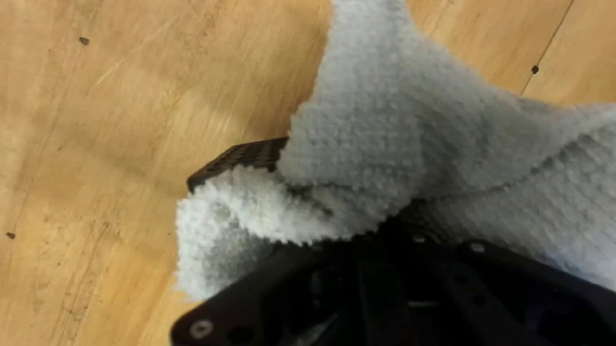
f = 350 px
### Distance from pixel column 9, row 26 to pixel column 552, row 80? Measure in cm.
A straight line from pixel column 552, row 80 to pixel column 9, row 26 would be 39.4 cm long.

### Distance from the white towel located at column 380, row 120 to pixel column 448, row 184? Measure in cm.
A straight line from pixel column 448, row 184 to the white towel located at column 380, row 120 would be 3.7 cm long.

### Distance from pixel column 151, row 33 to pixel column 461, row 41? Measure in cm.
A straight line from pixel column 461, row 41 to pixel column 151, row 33 would be 22.4 cm long.

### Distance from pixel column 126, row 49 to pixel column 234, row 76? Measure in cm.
A straight line from pixel column 234, row 76 to pixel column 126, row 49 would be 7.6 cm long.

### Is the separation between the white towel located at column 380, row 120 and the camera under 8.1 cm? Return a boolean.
False

